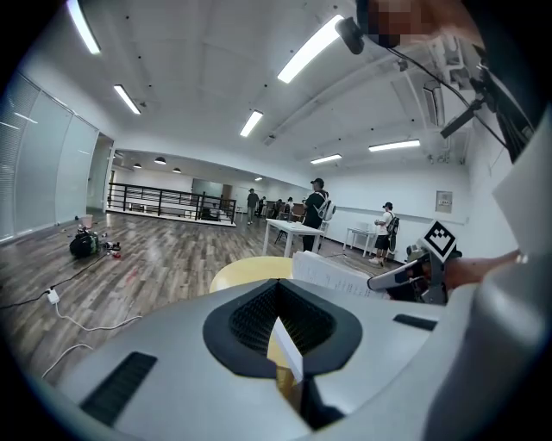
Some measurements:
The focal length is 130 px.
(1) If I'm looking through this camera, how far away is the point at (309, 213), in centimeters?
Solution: Depth: 249.1 centimeters.
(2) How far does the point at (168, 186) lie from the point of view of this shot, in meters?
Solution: I'd say 4.568 meters.
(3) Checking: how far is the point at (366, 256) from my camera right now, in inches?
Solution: Its depth is about 138.4 inches.
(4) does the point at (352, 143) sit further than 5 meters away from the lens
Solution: no
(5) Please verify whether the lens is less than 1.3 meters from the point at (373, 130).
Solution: no
